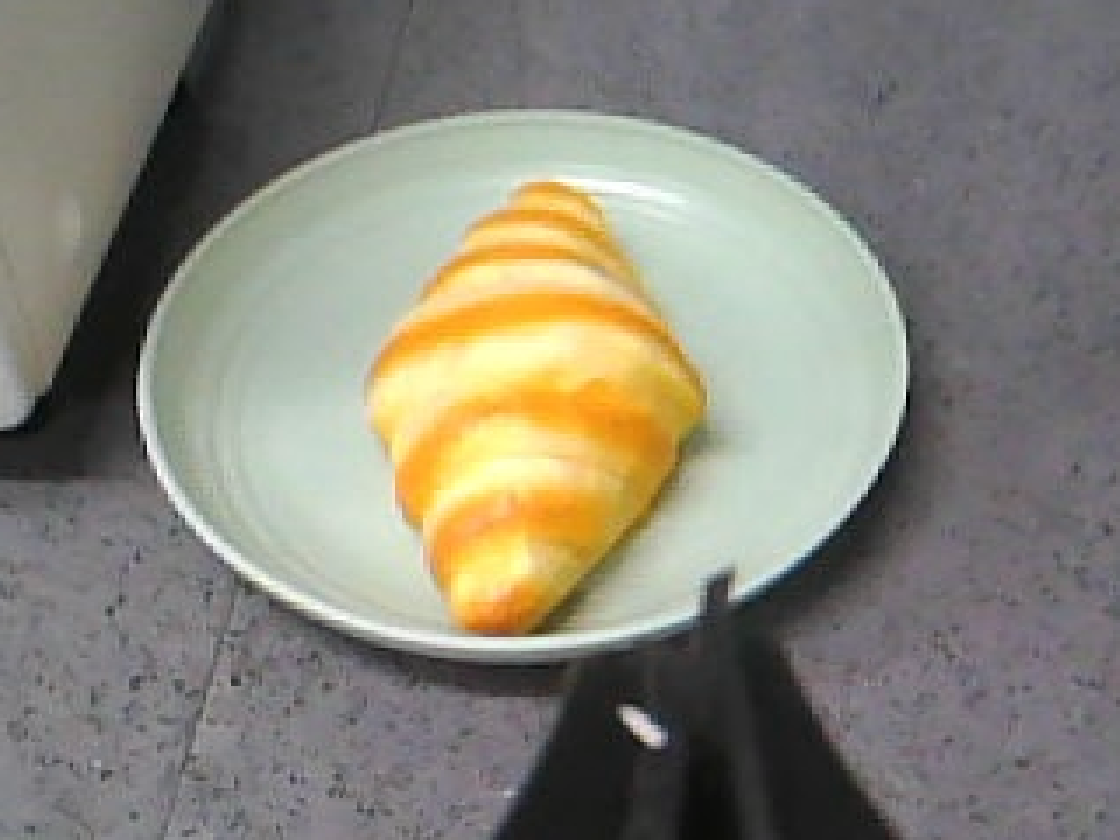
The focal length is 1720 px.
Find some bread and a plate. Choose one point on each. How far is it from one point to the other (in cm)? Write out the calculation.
Bread: pixel (533, 393), depth ~ 40.4 cm
Plate: pixel (278, 313), depth ~ 47.4 cm
Difference across the image ~ 7.7 cm
Depth difference = 47.4 - 40.4 = 7.0 cm
Total distance = sqrt(difference across the image**2 + depth difference**2) = sqrt(7.7**2 + 7.0**2) = 10.4 cm
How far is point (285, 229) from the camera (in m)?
0.483
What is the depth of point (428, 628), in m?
0.398
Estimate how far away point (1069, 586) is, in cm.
42.5
